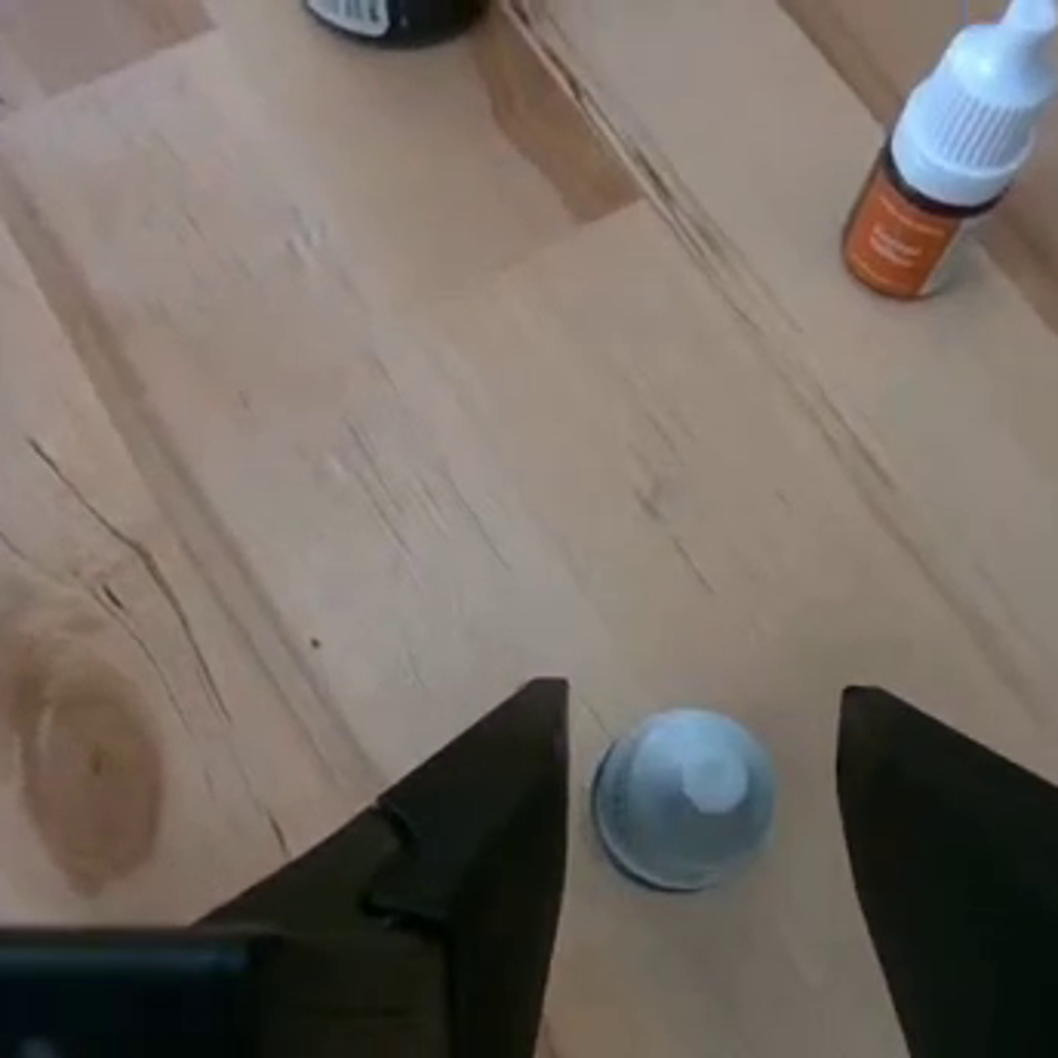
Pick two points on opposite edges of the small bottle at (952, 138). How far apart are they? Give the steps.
Actual size ≈ 1.7 cm
Edge pixels: (902, 112), (1016, 172)
Size in pixels = sqrt((1016 - 902)^2 + (172 - 112)^2) = 129 px
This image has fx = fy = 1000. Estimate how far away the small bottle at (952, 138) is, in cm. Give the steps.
Depth = focal length * actual size / size in pixels = 1000 * 1.7 / 129 = 13.2 cm
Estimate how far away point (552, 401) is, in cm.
14.7
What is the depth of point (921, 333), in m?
0.156
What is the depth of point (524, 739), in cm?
8.8
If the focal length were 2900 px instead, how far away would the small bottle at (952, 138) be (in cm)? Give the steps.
Depth = focal length * actual size / size in pixels = 2900 * 1.7 / 129 = 38.2 cm
